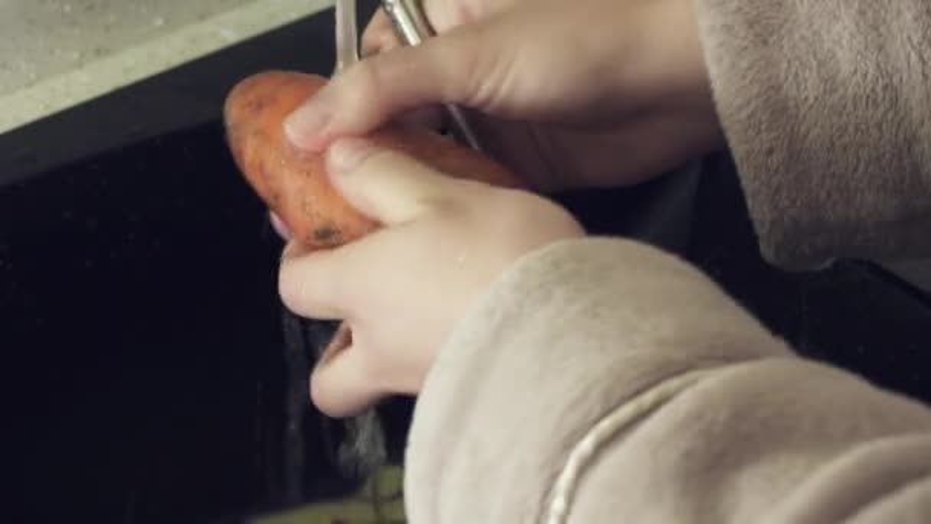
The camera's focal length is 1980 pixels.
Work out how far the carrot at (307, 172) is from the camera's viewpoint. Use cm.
Depth: 79.0cm.
